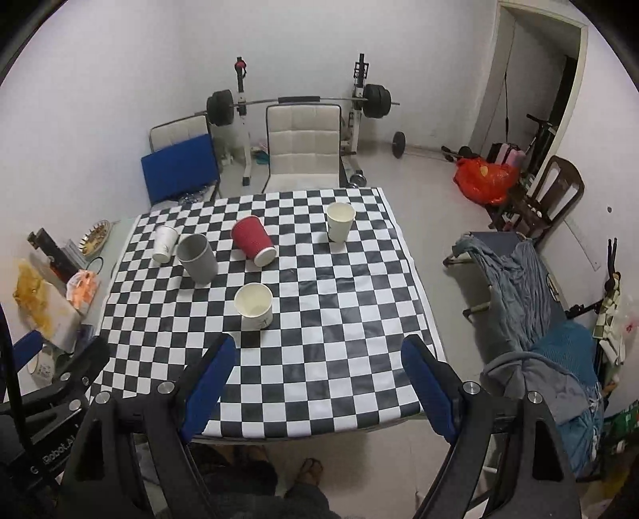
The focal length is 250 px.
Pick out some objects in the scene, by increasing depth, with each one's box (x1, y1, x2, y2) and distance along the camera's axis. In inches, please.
- white paper cup: [234, 283, 273, 330], 18.8 in
- gray cup: [177, 234, 218, 284], 22.4 in
- red paper cup: [231, 215, 277, 268], 23.1 in
- white paper cup: [152, 225, 179, 264], 24.0 in
- white paper cup: [326, 202, 356, 242], 24.3 in
- gray cloth: [452, 235, 554, 352], 44.9 in
- white chair: [149, 115, 222, 200], 45.2 in
- blue cloth: [141, 134, 219, 204], 47.4 in
- white chair: [263, 103, 341, 192], 48.8 in
- barbell: [206, 84, 399, 126], 65.7 in
- red plastic bag: [454, 158, 519, 205], 71.2 in

